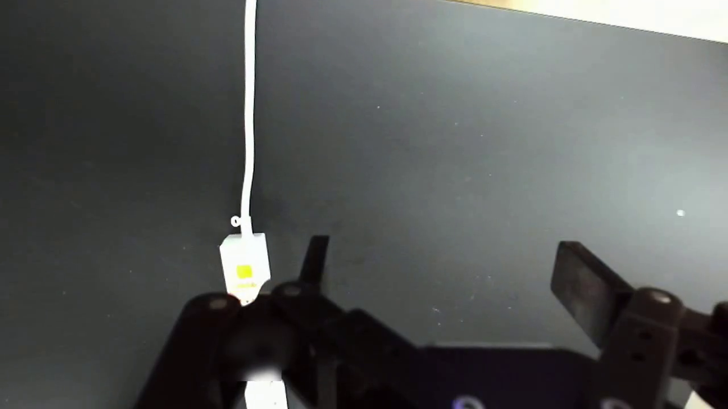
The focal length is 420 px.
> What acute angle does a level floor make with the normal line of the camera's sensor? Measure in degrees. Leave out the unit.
72
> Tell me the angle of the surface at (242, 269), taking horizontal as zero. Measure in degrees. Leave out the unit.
2
